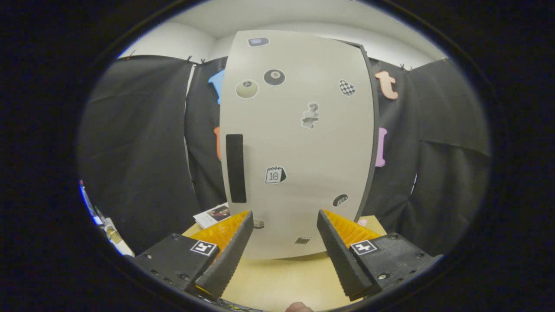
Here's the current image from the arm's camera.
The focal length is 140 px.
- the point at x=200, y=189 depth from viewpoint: 0.913 metres
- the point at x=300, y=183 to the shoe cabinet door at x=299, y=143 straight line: 0.088 metres
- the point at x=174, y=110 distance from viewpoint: 0.676 metres
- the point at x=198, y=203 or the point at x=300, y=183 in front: the point at x=300, y=183
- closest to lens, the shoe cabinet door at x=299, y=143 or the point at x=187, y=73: the shoe cabinet door at x=299, y=143
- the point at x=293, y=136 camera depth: 0.244 metres
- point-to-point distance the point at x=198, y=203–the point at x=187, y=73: 1.151 metres
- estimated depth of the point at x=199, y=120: 0.796 metres
